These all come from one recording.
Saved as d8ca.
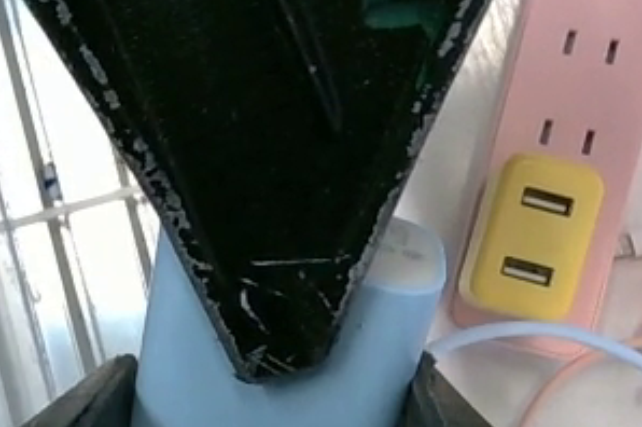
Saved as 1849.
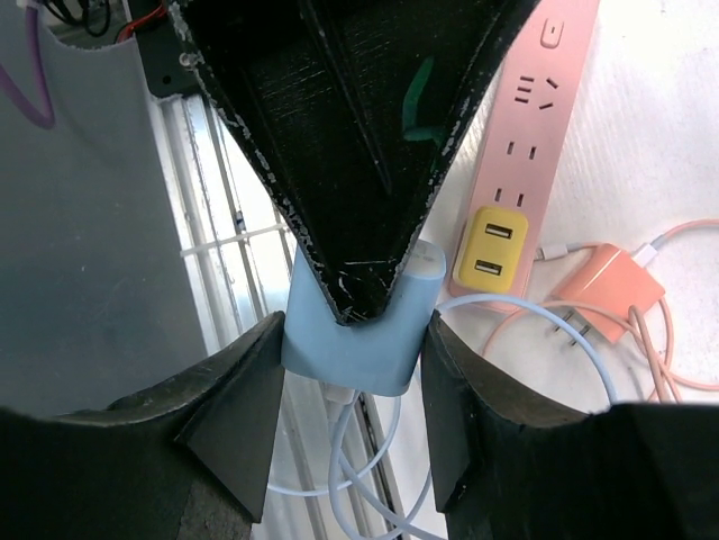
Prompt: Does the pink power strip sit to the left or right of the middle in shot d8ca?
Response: Right

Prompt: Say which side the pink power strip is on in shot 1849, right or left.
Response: Right

